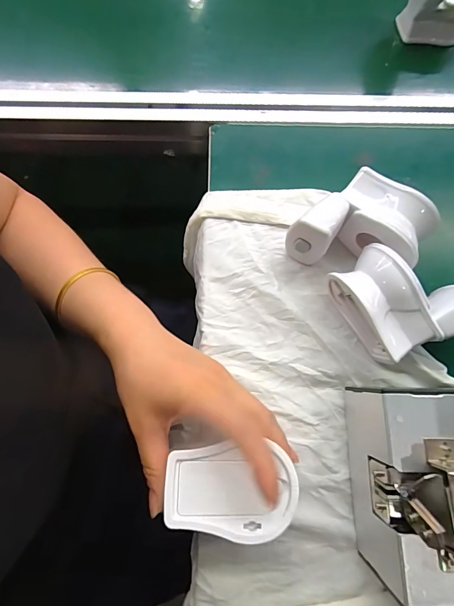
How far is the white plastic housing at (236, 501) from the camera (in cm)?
23.7
